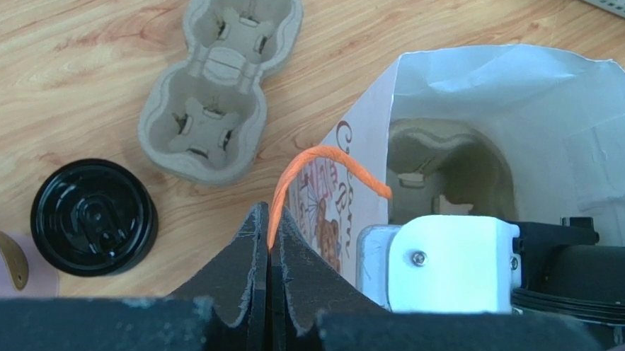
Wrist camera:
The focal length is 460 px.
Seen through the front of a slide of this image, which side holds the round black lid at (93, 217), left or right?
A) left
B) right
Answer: A
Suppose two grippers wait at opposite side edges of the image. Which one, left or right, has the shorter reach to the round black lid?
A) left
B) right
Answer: A
